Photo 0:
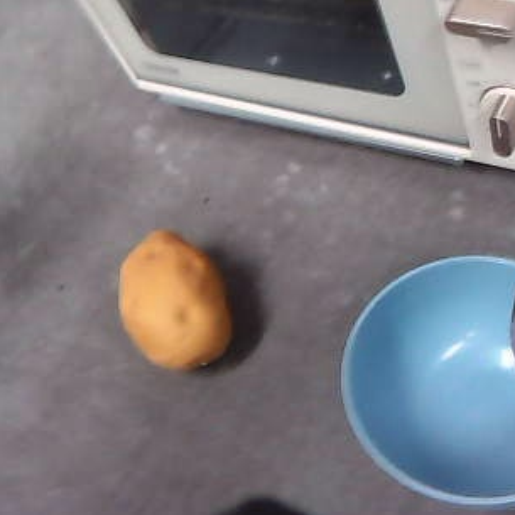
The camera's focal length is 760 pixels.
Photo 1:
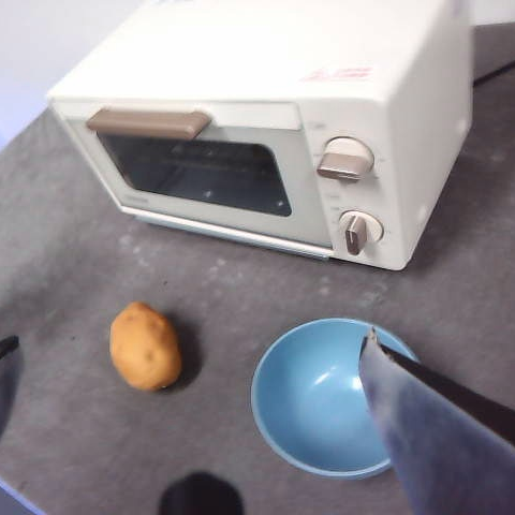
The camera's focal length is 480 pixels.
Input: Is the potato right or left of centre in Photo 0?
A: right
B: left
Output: B
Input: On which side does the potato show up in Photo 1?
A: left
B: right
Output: A
